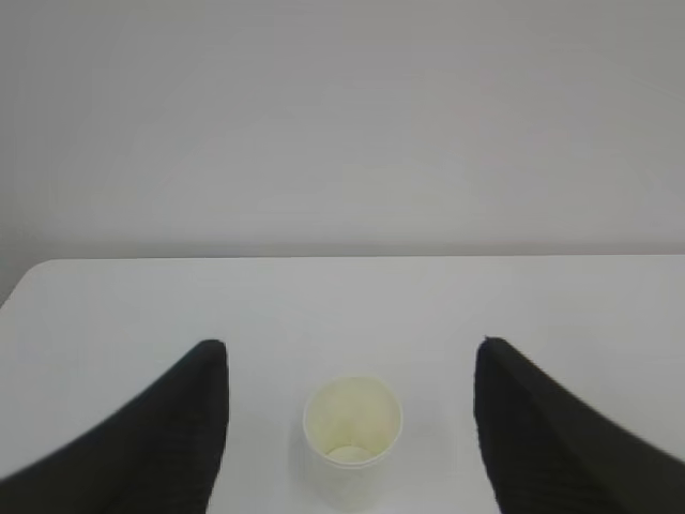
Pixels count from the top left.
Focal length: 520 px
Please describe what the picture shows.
The picture shows a pale, round, cup-like object on a white tabletop between two dark gripper fingers, with a plain grey wall behind the table.
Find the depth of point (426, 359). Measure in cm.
about 51.9 centimetres
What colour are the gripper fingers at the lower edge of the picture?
The gripper fingers are black.
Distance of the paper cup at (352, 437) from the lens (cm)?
about 41.2 centimetres
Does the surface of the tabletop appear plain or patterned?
The tabletop appears plain, with no visible pattern.
